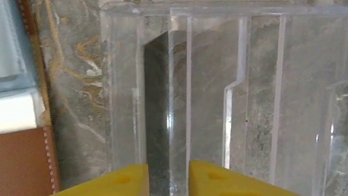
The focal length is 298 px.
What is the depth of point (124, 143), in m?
0.153
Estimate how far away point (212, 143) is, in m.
0.157
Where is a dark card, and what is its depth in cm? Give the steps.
Pixel: (157, 107)
Opposite edges: (146, 137), (169, 137)
Size in the image = 169 − 146 = 23 px
True size ≈ 1.2 cm
Depth = focal length × true size / size in the image = 298 × 1.2 / 23 = 15.5 cm
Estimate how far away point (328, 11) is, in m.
0.150
